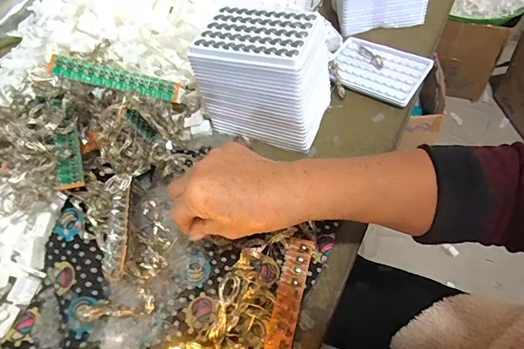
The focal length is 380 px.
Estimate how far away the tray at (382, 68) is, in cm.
53.2
